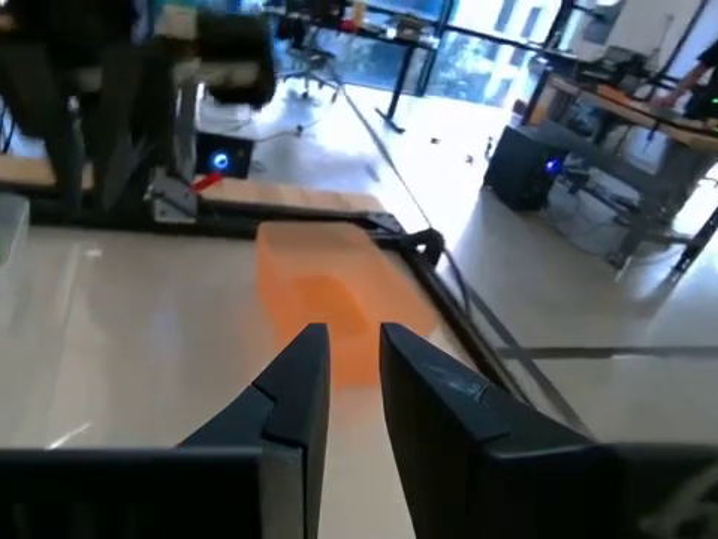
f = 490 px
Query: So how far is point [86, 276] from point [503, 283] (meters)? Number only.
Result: 2.26
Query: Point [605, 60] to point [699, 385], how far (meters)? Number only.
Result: 2.33
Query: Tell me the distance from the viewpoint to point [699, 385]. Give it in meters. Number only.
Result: 2.18
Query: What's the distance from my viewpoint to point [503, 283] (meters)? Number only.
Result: 2.50
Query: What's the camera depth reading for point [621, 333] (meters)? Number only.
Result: 2.39
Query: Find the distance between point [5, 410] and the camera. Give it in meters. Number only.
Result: 0.32
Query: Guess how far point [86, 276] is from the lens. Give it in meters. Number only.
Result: 0.47
